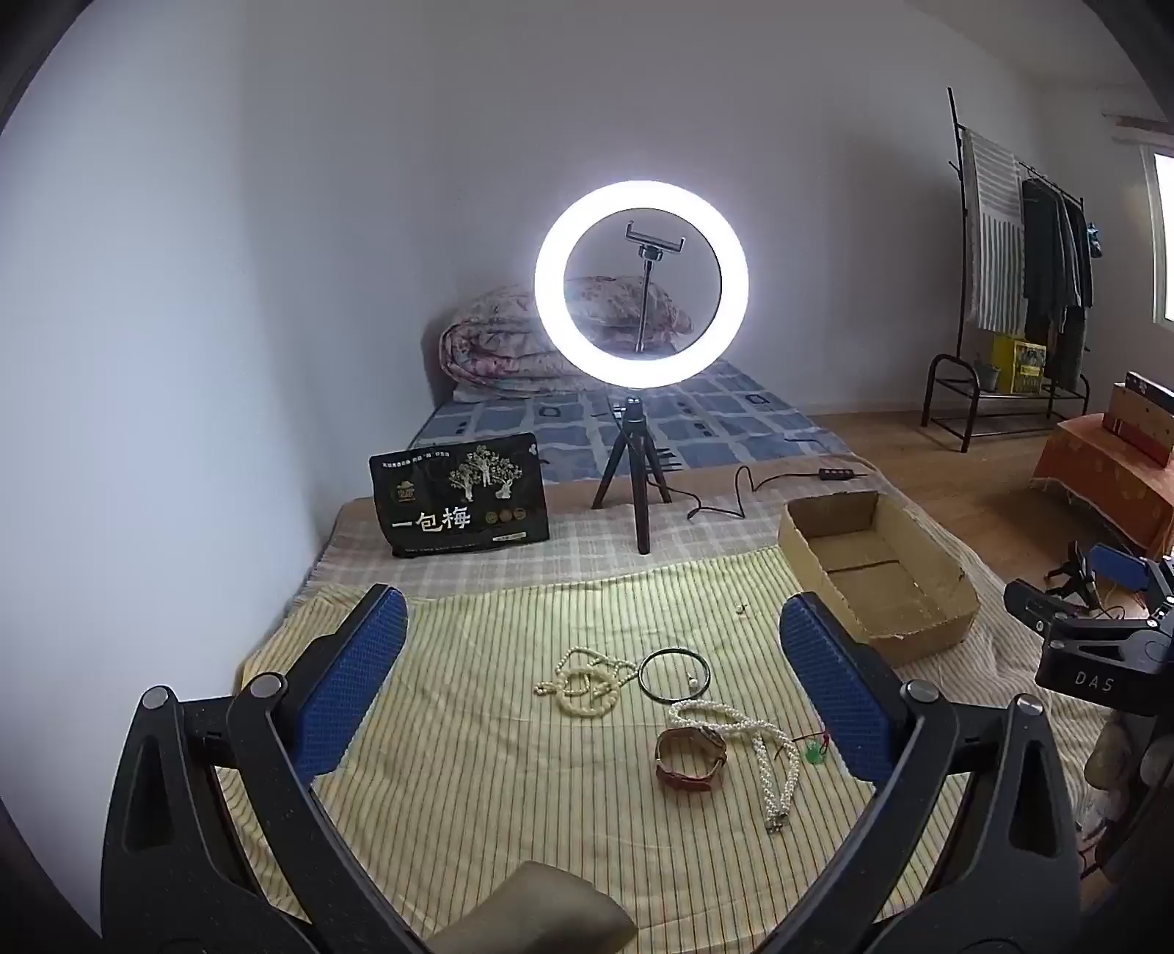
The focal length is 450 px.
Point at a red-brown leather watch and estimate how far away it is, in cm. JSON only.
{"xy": [706, 740], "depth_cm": 31.6}
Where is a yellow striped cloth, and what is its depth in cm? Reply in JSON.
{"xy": [467, 776], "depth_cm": 30.2}
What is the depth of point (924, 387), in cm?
190.9
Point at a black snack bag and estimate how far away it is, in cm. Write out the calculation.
Pixel: (442, 498)
Edge pixels: (452, 444), (466, 550)
Size in pixels = sqrt((466 - 452)^2 + (550 - 444)^2) = 107 px
Actual size: about 14.7 cm
Distance from the camera = focal length * actual size / size in pixels = 450 * 14.7 / 107 = 61.8 cm
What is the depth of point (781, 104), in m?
1.34
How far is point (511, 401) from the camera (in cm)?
130.1
